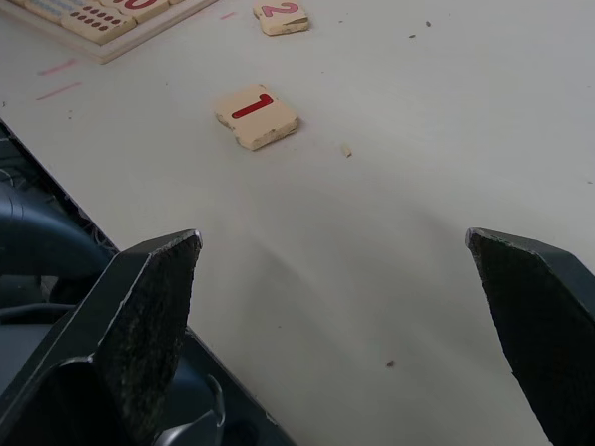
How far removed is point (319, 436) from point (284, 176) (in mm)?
93

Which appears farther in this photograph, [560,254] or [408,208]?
[408,208]

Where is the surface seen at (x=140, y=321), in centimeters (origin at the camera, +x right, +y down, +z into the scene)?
(-2.7, 1.7, 6.7)

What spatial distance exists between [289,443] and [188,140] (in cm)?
12.5

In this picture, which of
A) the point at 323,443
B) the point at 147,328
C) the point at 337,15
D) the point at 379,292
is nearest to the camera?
the point at 147,328

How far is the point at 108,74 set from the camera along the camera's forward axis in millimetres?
199

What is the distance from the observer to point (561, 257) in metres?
0.073

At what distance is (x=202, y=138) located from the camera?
0.170 metres

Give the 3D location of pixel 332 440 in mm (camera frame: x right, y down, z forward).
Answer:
(9, 57, 102)

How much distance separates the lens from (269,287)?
128mm

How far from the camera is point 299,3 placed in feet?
0.793

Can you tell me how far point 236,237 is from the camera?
139 mm

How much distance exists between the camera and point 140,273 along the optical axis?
69 millimetres

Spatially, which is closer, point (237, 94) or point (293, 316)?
point (293, 316)

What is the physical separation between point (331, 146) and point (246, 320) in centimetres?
8.4

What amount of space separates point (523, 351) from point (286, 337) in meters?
0.064

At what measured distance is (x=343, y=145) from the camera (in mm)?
167

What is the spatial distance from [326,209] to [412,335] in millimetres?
55

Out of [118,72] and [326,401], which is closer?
[326,401]

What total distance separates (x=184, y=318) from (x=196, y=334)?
32 mm

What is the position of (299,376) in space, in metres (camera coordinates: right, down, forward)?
(0.001, 0.044, 0.112)

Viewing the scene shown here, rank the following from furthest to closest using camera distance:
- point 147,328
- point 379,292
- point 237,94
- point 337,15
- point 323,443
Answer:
point 337,15 → point 237,94 → point 379,292 → point 323,443 → point 147,328

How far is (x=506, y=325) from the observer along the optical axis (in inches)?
3.33
